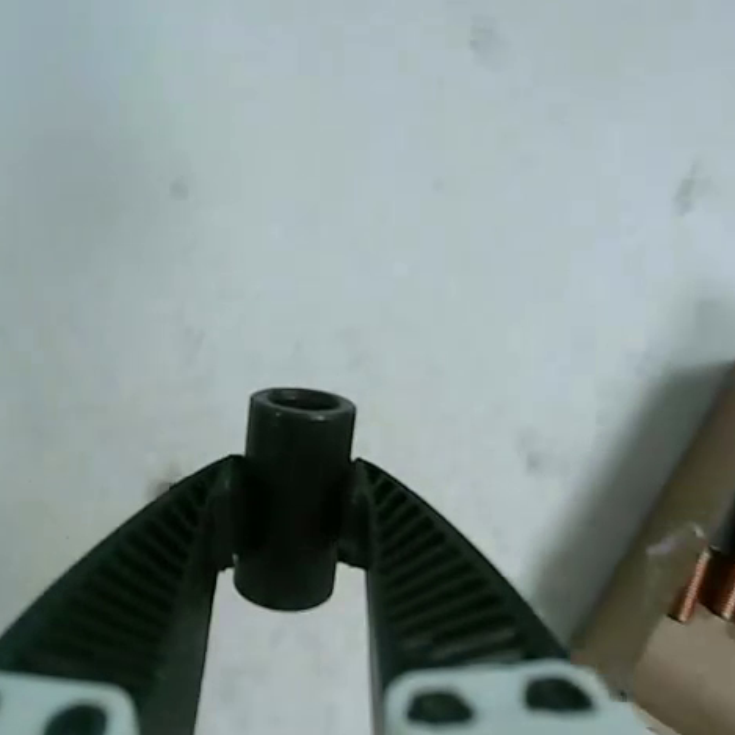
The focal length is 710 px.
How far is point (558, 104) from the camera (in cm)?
31.1
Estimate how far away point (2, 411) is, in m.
0.302
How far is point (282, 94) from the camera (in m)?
0.315
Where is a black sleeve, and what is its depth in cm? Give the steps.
Location: (298, 488)
Edges: (283, 610), (305, 389)
Apparent size = √((305 - 283)² + (610 - 389)²) = 222 px
Physical size ≈ 4.3 cm
Depth = focal length · physical size / apparent size = 710 · 4.3 / 222 = 13.8 cm
